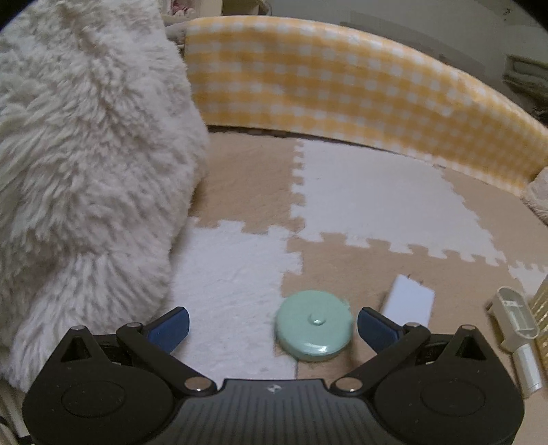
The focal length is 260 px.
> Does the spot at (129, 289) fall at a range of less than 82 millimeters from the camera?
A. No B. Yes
A
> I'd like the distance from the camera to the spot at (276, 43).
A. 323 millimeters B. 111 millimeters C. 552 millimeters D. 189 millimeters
A
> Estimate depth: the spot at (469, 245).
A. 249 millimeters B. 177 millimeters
A
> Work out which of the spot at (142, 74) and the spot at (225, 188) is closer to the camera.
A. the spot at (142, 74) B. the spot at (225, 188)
A
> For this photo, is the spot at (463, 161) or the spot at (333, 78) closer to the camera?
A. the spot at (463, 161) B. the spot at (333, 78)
B
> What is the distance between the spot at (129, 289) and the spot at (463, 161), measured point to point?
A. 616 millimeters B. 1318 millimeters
A
